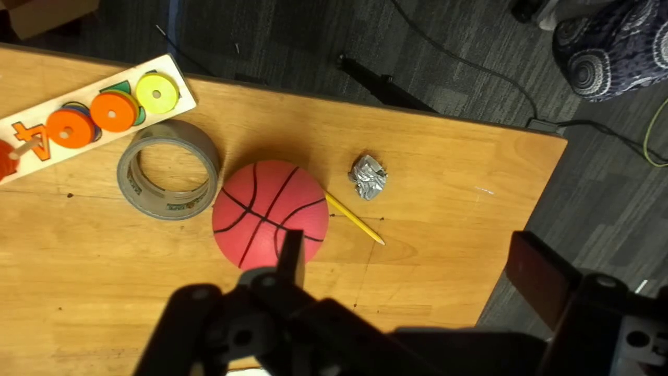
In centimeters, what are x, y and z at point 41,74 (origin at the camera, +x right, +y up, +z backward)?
(-26.5, 10.5, -34.5)

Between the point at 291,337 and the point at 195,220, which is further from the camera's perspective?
the point at 195,220

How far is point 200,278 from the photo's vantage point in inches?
19.37

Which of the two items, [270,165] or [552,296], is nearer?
[552,296]

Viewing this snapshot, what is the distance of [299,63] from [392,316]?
3.072ft

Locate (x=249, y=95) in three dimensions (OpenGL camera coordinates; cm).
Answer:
(-8.9, 9.8, -39.8)

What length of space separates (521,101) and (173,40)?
4.194 ft

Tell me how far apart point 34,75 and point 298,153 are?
0.255 meters

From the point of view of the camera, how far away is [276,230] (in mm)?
351

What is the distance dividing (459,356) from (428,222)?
45.2cm

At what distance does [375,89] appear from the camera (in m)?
0.958

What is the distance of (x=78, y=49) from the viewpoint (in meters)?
1.130

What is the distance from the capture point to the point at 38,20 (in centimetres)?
90.0

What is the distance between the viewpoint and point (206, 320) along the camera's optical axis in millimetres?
97

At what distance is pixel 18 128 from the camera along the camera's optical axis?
1.167 ft

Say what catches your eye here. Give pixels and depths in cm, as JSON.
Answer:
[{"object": "basketball", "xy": [269, 208], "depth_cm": 35.2}]

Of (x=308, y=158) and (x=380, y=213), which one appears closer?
(x=308, y=158)

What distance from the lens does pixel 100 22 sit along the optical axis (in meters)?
1.107
